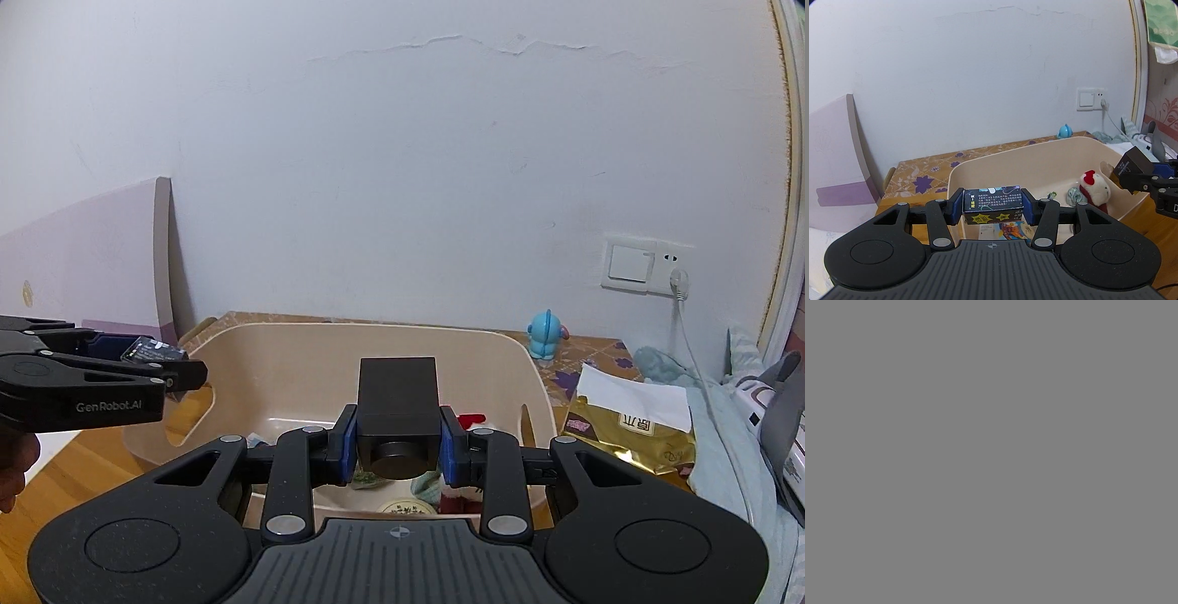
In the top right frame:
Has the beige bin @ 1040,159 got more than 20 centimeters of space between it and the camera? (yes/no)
Yes.
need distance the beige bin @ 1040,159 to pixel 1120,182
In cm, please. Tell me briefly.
Around 18.8 centimeters, point to point.
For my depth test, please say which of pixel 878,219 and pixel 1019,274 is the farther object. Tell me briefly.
Pixel 878,219, it's more distant.
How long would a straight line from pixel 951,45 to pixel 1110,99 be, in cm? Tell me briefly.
Around 66.0 centimeters, point to point.
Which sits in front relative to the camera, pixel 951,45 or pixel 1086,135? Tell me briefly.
Pretty sure it's pixel 951,45.
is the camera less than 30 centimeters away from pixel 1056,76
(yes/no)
No.
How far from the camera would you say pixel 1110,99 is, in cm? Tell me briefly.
Roughly 59.5 centimeters from the viewpoint.
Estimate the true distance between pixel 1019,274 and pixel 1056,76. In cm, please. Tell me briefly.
Somewhere around 59.8 centimeters.
